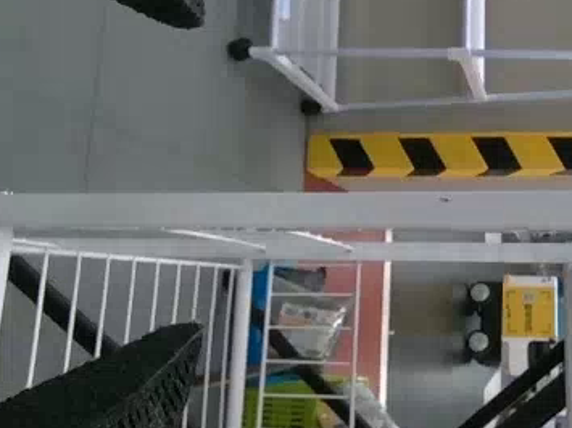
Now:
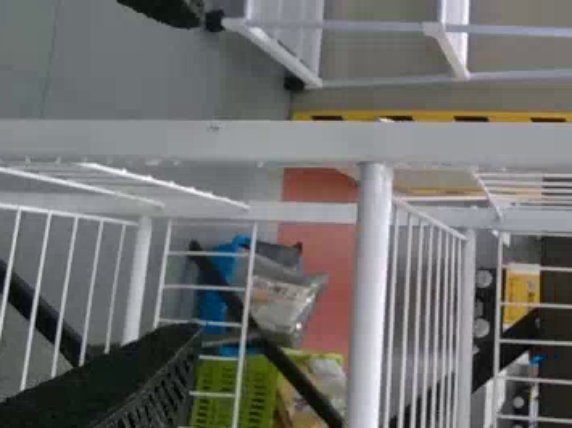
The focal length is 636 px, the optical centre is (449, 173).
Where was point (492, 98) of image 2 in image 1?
[506, 118]
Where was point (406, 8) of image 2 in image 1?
[419, 31]
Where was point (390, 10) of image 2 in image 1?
[403, 33]
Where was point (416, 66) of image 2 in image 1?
[430, 87]
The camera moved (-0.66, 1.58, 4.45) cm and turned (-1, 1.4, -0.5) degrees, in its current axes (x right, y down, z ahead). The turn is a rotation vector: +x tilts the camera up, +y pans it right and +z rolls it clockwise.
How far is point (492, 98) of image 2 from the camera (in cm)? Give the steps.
Same point in image 1: (506, 118)
Lens distortion: small
Corrected for the turn = (506, 118) rotated by (1, -1.4, 0.5) degrees = (491, 107)
Disparity in y = 107 - 98 = 9 px, too small to triangulate
Estimated depth ~ 155.1 cm
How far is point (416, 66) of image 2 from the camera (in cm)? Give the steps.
Same point in image 1: (430, 87)
Lens distortion: small
Corrected for the turn = (430, 87) rotated by (1, -1.4, 0.5) degrees = (415, 75)
Disparity in y = 75 - 66 = 9 px, too small to triangulate
Estimated depth ~ 160.5 cm
